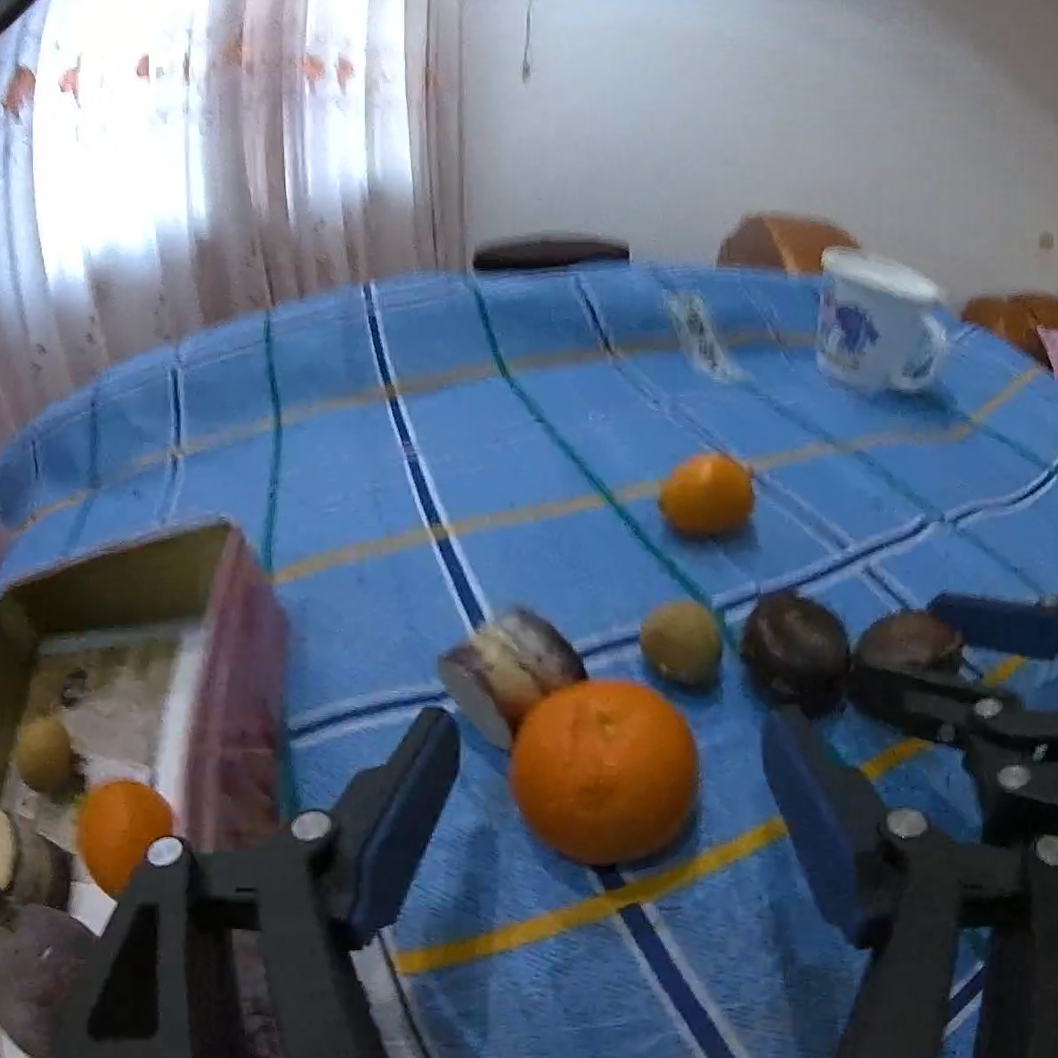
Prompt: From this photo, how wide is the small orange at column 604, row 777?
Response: 4 cm

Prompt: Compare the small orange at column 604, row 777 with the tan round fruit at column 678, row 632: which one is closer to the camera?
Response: the small orange

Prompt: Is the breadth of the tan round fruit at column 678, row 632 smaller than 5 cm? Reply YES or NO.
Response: YES

